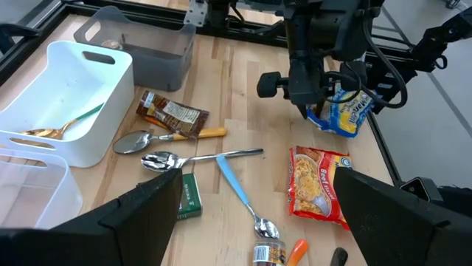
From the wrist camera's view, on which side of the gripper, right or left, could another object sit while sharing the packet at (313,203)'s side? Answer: right
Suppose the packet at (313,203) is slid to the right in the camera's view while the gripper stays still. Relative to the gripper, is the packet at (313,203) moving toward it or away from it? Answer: away from it
